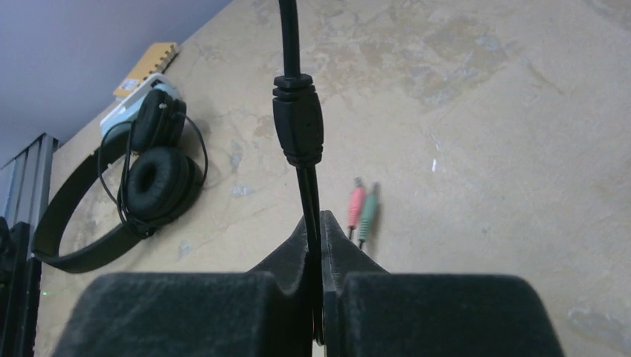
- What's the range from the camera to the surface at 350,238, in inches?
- 8.4 inches.
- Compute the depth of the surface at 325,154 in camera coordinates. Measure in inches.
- 10.2 inches.
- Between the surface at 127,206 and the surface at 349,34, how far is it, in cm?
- 26.2 centimeters.
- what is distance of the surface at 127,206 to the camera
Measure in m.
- 0.282 meters.
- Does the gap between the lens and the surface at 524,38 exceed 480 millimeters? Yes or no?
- No.
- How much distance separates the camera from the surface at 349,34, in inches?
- 12.6 inches.
